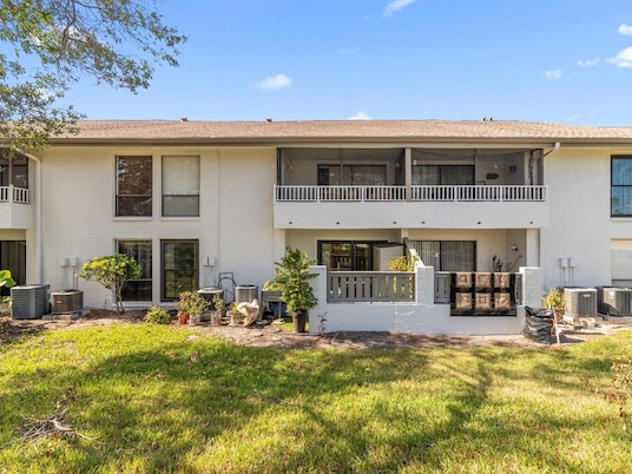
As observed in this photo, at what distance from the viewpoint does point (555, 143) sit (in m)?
9.32

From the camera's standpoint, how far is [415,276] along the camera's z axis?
7.73 m

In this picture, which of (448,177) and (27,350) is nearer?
(27,350)

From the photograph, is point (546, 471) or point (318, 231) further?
point (318, 231)

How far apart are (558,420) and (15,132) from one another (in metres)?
12.2

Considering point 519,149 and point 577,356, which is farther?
point 519,149

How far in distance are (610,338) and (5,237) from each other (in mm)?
17205

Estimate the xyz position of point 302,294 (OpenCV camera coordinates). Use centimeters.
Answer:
(-29, 132, 754)

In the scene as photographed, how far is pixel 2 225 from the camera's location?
9.99 m

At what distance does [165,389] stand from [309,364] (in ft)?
7.66

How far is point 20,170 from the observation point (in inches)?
429

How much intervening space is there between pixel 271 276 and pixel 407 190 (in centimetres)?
502

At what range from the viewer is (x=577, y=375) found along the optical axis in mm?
5319

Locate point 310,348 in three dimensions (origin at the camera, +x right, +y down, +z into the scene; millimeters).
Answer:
(-93, 2334, 6852)

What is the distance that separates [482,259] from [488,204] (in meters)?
2.25

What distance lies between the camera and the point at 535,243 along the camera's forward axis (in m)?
9.90

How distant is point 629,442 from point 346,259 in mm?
8335

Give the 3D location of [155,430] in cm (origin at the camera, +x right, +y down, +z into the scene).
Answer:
(-187, 227, 391)

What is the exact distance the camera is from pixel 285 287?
7541 mm

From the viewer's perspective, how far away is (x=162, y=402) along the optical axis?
4606mm

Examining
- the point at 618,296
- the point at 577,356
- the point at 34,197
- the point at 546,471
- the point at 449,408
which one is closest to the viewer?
the point at 546,471

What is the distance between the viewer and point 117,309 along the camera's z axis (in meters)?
10.3

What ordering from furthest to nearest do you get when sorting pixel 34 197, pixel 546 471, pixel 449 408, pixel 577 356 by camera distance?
pixel 34 197 → pixel 577 356 → pixel 449 408 → pixel 546 471
